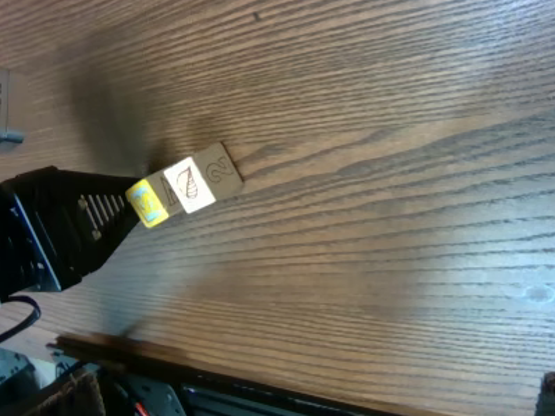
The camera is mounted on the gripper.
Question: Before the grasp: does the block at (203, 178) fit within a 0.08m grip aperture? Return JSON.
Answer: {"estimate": true}

